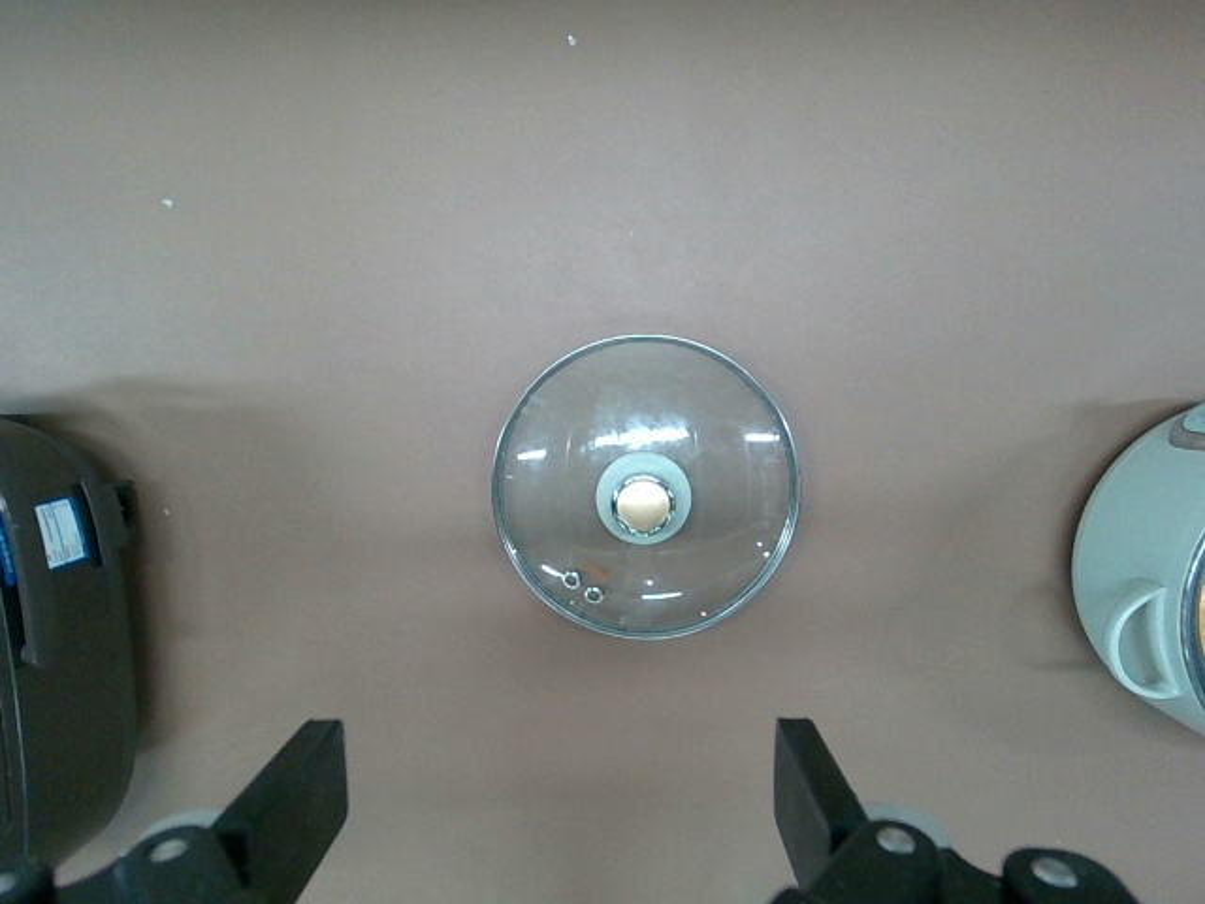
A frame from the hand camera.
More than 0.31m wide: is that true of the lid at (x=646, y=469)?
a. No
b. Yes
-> a.
